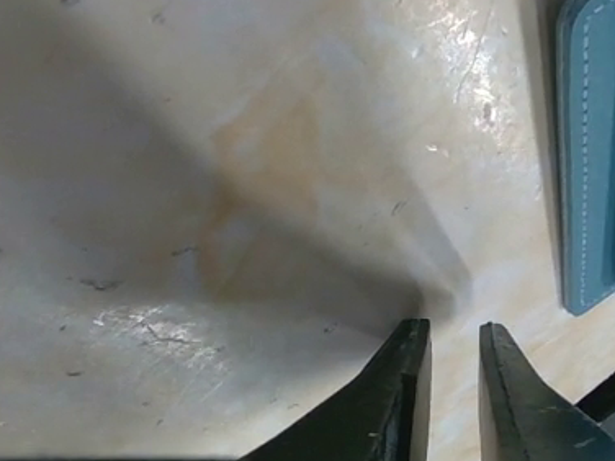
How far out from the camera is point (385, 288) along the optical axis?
0.440ft

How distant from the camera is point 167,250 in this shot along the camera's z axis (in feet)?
0.341

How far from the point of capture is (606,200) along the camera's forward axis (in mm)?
134

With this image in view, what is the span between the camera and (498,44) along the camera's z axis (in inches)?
4.07

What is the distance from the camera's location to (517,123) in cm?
11.8

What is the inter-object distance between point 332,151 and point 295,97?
12 mm

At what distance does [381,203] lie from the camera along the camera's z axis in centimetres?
11.6

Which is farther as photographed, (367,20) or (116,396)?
(116,396)

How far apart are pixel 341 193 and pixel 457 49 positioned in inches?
1.10

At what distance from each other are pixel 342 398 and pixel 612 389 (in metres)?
0.194

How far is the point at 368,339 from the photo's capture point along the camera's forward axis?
0.143 m

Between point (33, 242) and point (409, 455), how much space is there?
0.058 m

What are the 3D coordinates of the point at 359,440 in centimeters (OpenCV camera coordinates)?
(0.6, 2.5, 8.5)

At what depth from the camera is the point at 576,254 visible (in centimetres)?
15.0

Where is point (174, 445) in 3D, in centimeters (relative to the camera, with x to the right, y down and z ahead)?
(-2.4, 4.0, 13.8)

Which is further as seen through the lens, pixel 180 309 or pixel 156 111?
pixel 180 309

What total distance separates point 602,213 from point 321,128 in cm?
7.0

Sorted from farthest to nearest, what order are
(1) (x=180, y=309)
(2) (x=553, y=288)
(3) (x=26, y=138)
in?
1. (2) (x=553, y=288)
2. (1) (x=180, y=309)
3. (3) (x=26, y=138)

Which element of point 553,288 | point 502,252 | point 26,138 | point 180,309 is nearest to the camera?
point 26,138

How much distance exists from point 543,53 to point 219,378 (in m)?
0.079

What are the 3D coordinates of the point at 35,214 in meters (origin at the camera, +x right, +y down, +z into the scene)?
(-0.031, -0.002, 0.091)

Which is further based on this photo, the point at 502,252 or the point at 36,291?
the point at 502,252

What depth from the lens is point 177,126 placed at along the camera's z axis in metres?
0.091
